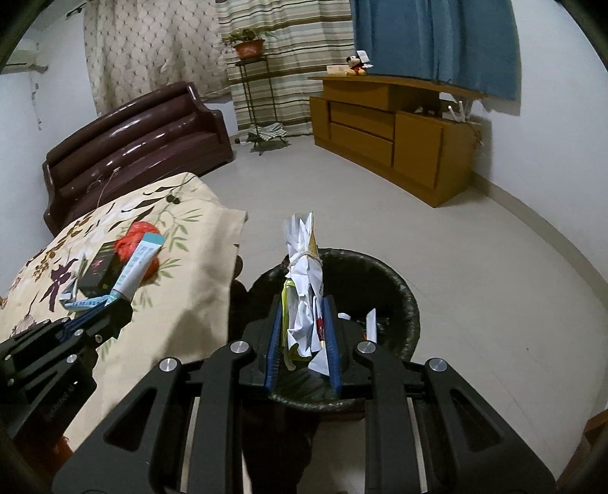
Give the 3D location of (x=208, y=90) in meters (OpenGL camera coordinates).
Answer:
(-1.057, 1.717, -2.021)

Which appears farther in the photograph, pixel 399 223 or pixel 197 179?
pixel 399 223

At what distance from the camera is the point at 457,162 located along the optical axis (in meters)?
1.060

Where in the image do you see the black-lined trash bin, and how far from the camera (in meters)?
(402, 304), 0.278 meters

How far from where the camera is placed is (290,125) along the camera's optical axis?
2.214 metres

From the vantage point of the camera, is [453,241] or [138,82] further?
[138,82]

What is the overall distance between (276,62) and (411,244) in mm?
2093

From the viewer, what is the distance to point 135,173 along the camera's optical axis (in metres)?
1.475

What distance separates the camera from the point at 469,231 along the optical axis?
1017mm

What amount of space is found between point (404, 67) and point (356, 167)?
92.5 cm

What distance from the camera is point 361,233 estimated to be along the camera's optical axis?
111.4 cm

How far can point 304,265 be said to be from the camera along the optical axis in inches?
4.88

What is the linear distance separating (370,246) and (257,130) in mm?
1638

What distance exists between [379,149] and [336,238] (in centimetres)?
70.8

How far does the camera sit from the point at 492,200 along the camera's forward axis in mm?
1191

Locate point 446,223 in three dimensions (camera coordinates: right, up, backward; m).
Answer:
(0.759, 0.117, -1.083)

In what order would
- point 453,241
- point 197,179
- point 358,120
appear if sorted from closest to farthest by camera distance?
point 197,179 → point 453,241 → point 358,120

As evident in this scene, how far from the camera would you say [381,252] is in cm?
100.3
